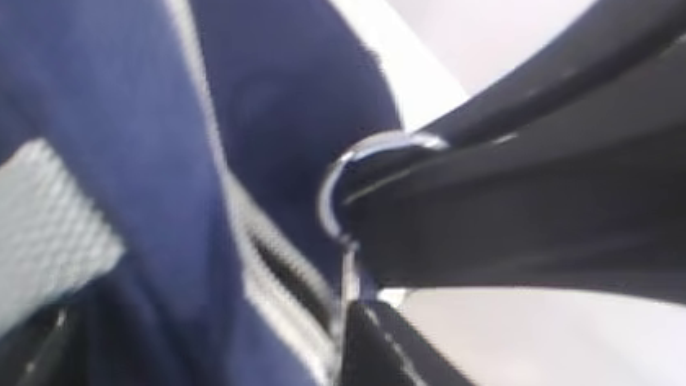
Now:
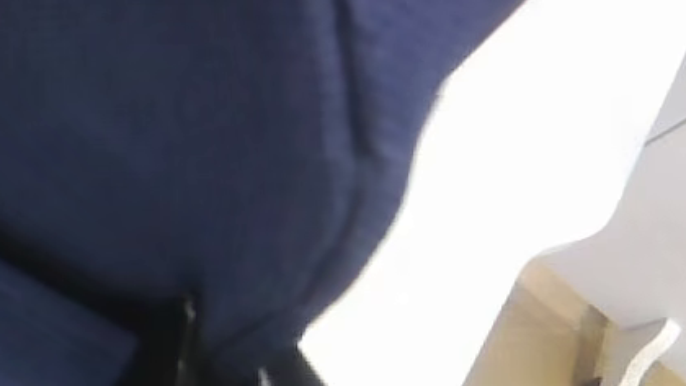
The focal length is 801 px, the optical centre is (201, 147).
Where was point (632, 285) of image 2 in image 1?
out of view
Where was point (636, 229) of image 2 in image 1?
hidden
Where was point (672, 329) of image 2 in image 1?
out of view
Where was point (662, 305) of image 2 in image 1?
out of view
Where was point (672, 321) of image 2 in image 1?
out of view
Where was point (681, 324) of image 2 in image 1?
out of view
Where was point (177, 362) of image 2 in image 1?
on the gripper
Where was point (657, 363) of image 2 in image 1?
out of view
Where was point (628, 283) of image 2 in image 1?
out of view
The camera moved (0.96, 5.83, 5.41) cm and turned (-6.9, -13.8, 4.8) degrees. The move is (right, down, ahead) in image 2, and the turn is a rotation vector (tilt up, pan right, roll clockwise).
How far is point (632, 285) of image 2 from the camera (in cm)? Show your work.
Match in image 1: out of view, so can't triangulate
Depth by eye ≈ 161.5 cm
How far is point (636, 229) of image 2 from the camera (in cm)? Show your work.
Match in image 1: hidden, so can't triangulate
Depth by eye ≈ 147.9 cm
